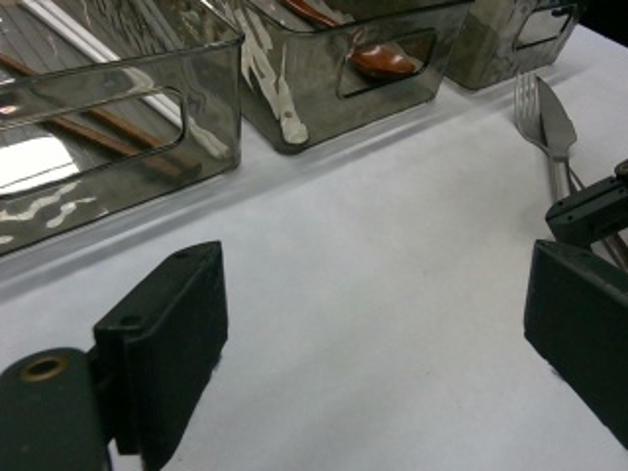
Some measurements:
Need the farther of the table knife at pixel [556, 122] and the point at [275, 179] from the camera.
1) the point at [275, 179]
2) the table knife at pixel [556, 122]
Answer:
2)
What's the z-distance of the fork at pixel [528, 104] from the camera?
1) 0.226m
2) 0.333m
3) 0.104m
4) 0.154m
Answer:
2)
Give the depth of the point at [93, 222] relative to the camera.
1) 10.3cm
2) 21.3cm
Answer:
2)
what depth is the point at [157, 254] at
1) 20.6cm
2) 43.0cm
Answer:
1)
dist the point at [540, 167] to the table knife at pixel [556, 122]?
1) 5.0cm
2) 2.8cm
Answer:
1)
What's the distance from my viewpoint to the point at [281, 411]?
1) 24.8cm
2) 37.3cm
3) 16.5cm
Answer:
3)
